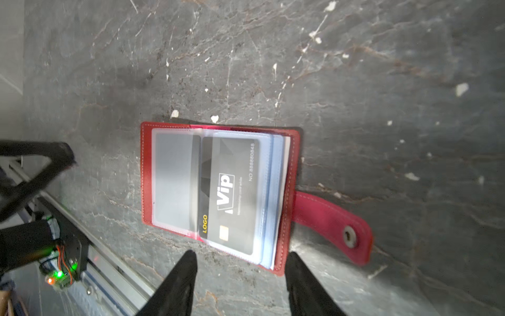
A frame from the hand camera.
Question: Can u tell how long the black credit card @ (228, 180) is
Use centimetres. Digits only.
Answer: 8.7

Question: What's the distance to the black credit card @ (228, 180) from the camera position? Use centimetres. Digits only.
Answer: 14.9

